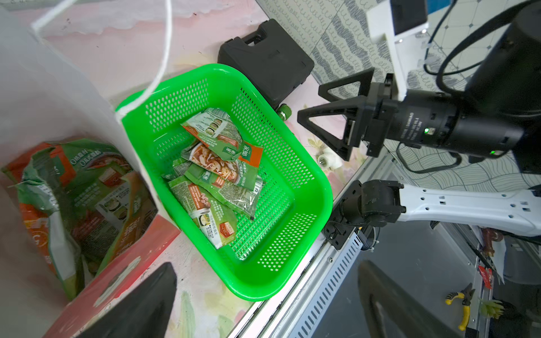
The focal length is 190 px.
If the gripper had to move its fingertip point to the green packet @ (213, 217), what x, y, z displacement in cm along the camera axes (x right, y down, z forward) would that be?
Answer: (-8.9, 3.2, 22.0)
